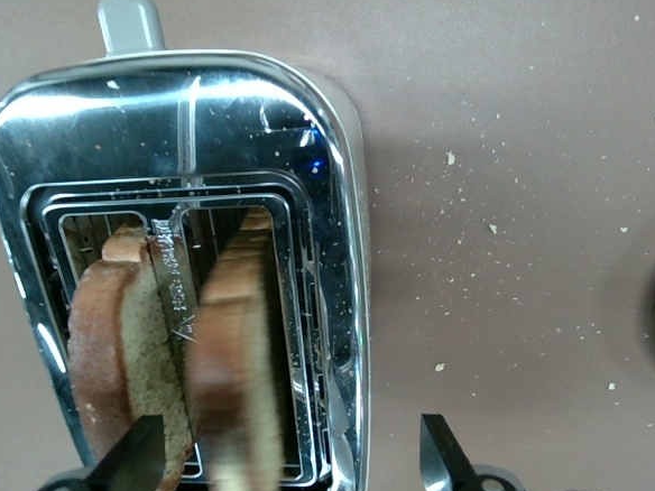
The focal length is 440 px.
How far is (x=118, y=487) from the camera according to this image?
0.114 metres

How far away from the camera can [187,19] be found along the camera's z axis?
0.312 meters

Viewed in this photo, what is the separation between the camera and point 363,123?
32.6 cm

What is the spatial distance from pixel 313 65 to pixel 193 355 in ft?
0.783

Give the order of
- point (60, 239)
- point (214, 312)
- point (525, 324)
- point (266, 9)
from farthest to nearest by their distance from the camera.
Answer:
point (525, 324)
point (266, 9)
point (60, 239)
point (214, 312)

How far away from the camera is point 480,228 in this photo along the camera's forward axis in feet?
1.134

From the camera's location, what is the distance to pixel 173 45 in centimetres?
31.9

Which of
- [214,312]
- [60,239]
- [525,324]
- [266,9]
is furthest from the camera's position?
[525,324]

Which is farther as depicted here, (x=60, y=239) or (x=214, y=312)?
(x=60, y=239)

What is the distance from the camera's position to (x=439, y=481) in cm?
12.2

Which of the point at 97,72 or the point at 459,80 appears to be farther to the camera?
the point at 459,80

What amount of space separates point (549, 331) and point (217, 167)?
32.8 cm

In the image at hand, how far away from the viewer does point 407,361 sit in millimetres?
392

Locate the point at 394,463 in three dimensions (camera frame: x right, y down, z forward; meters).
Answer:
(0.068, 0.222, 0.434)

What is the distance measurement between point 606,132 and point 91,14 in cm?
38.2

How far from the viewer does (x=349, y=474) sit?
0.211 metres

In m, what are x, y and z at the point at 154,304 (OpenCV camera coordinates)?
(-0.070, 0.024, 0.174)

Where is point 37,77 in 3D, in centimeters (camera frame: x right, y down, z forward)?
(-10.6, -6.1, 15.8)

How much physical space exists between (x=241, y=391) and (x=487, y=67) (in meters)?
0.276

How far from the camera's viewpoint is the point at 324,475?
210 mm

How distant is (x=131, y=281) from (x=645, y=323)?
0.396m

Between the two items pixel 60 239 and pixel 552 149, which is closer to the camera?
pixel 60 239

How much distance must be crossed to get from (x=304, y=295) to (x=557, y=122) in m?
0.249
